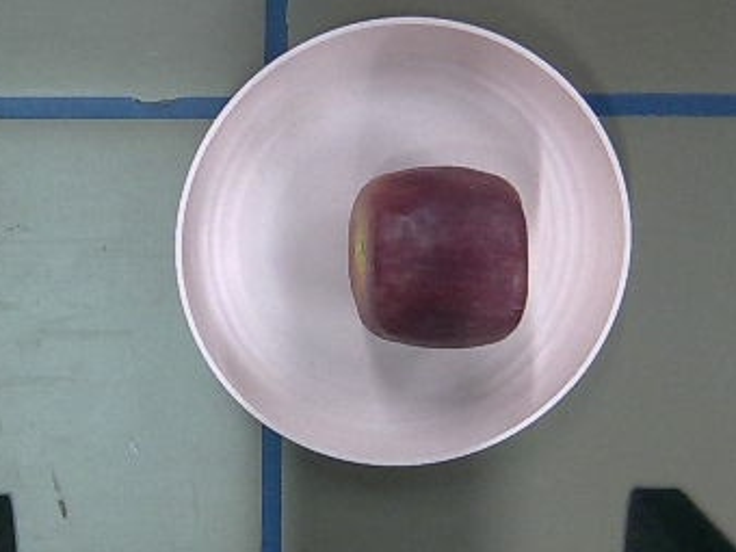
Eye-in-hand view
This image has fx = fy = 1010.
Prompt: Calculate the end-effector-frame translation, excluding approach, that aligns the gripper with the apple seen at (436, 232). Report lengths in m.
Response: Translate 0.056m to the right and 0.006m up.

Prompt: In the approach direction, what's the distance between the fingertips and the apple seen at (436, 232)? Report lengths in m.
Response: 0.235m forward.

